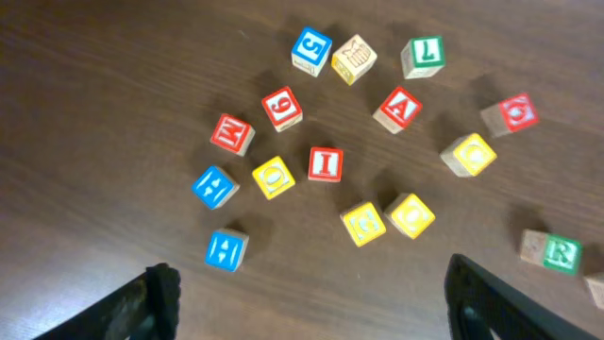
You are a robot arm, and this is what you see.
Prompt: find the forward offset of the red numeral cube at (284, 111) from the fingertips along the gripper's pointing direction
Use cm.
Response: 21.4 cm.

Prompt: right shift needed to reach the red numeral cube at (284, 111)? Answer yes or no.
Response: no

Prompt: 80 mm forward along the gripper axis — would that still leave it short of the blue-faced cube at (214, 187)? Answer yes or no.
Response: yes

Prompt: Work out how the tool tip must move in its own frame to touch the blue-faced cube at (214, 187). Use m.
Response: It's 0.082 m left, 0.068 m down and 0.180 m forward.

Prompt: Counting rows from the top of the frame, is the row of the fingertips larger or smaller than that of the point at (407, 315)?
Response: The row number is smaller for the fingertips.

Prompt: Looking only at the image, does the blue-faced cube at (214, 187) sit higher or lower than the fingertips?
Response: The blue-faced cube at (214, 187) is higher in the image.

